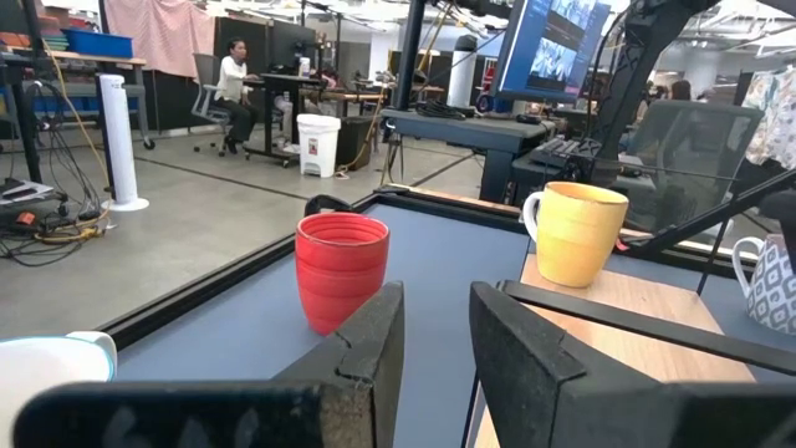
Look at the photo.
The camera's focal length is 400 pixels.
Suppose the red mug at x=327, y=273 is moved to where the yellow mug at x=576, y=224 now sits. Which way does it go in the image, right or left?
right

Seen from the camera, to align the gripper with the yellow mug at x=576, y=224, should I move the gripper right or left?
right

